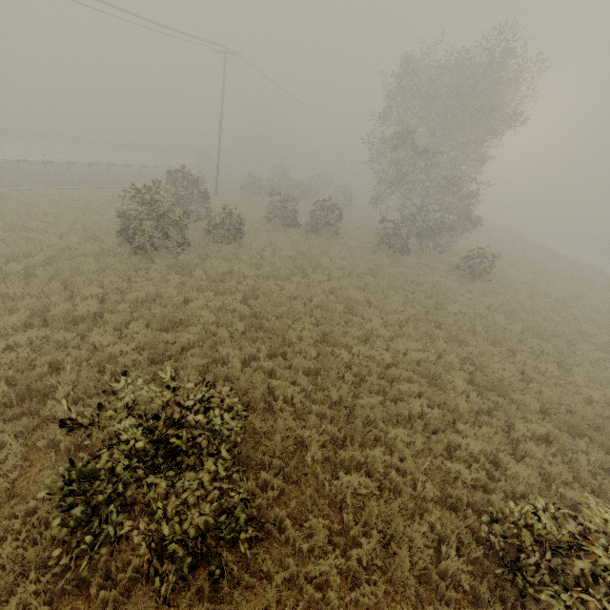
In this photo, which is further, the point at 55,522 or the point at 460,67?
the point at 460,67

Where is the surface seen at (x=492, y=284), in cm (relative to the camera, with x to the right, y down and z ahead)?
(1174, -128, 1912)

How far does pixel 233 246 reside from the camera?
17.4 m

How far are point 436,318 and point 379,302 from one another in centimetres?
266

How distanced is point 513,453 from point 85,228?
68.4ft

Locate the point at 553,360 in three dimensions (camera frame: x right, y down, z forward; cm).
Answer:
(993, 223, 1220)

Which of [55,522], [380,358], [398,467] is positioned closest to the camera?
[55,522]

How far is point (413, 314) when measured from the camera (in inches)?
528

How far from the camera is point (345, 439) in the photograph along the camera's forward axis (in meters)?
7.31

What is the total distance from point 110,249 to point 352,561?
49.4 feet

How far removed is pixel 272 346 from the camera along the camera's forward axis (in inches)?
381

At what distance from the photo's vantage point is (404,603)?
15.7 ft

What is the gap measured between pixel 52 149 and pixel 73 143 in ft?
29.5

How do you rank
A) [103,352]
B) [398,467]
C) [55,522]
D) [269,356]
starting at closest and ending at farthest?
[55,522] < [398,467] < [103,352] < [269,356]

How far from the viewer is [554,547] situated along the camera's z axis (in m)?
4.23

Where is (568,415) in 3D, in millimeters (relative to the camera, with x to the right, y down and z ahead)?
(7945, 3319, 9195)

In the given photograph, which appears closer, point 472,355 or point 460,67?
point 472,355

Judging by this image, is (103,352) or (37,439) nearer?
(37,439)

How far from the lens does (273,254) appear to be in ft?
57.3

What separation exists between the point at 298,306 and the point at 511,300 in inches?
530

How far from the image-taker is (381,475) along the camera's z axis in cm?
658

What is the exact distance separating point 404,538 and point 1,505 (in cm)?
686

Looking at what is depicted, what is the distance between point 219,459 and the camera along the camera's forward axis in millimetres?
4004
